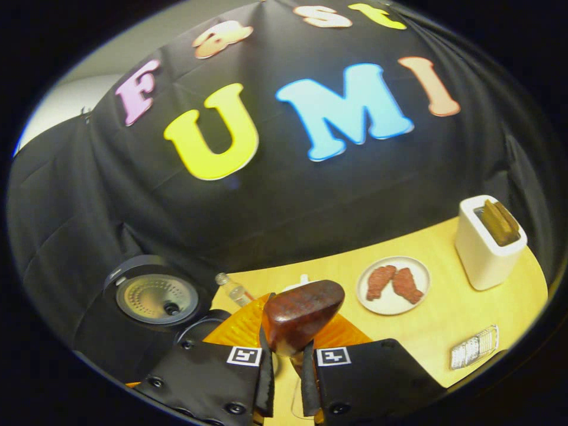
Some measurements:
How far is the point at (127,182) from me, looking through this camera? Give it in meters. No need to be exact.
0.65
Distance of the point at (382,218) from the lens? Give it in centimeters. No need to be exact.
60
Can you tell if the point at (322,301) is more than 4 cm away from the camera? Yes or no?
yes
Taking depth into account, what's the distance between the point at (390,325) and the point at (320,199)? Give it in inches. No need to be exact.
18
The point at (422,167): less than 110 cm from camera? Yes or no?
yes
